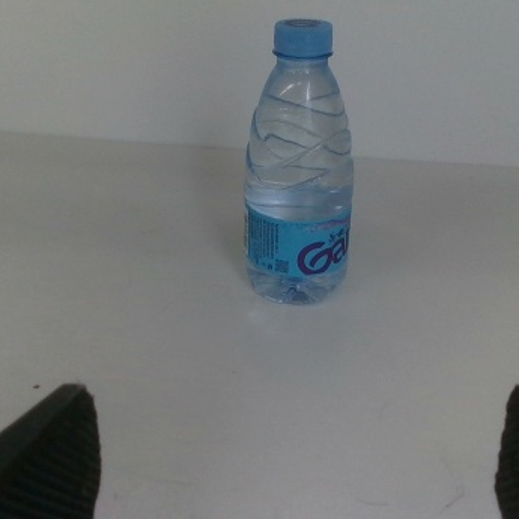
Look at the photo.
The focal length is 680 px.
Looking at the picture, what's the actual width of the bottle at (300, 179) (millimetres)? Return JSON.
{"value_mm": 61}
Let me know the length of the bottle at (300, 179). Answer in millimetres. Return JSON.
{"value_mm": 166}
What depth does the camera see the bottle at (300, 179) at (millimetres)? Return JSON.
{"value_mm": 381}
